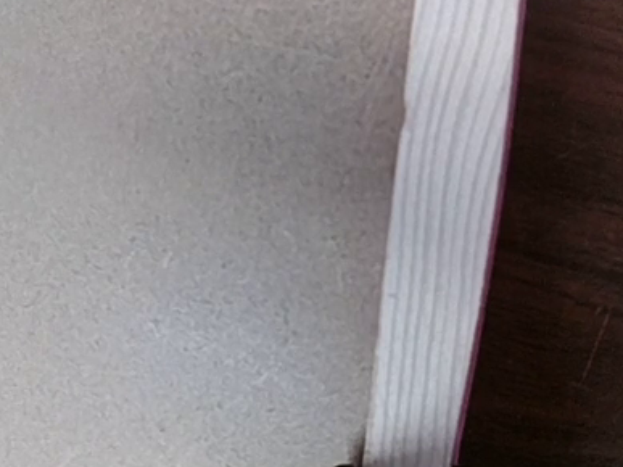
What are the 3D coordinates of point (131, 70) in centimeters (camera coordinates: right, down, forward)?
(-3.8, -3.3, 10.6)

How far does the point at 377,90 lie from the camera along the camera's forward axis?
0.290 feet

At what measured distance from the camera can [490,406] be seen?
92 millimetres

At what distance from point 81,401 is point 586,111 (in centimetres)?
13.4

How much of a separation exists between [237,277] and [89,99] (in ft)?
0.170

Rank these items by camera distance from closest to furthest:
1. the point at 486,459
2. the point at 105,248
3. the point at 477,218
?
the point at 477,218 < the point at 486,459 < the point at 105,248

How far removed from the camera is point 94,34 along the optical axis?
10.9cm

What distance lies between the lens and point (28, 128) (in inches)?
4.80

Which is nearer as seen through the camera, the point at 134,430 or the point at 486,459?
the point at 486,459

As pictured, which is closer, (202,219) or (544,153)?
(544,153)

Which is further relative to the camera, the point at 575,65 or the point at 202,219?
the point at 202,219

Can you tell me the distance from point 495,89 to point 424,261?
26 millimetres

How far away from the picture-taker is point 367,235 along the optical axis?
93mm

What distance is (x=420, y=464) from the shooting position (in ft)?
0.254

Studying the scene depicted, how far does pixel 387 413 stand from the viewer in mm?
78

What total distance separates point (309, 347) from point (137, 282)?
0.134 ft

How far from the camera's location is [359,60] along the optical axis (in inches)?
3.49

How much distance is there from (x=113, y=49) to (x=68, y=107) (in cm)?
1.9

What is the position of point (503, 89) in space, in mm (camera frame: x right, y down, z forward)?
(26, -20, 70)

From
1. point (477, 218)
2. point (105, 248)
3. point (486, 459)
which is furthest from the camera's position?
point (105, 248)

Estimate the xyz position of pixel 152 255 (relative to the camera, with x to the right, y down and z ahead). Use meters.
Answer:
(-0.033, 0.005, 0.112)

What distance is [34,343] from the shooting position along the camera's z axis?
134mm

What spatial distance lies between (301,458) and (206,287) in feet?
0.130
